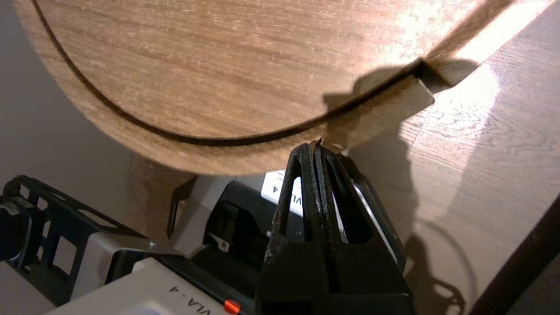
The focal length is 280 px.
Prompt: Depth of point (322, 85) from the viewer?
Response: Depth: 5.4 in.

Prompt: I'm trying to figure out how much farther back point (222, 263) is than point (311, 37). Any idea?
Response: About 11.1 in further away.

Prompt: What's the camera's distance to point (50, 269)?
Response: Looks like 15.8 in.

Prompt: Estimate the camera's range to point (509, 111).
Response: 21.6 in from the camera.

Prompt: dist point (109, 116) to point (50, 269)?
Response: 13.2 in

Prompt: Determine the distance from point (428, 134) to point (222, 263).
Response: Best guess: 20.4 in.

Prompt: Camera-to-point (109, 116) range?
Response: 8.4 in from the camera.

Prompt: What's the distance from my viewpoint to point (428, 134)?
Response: Its depth is about 25.0 in.

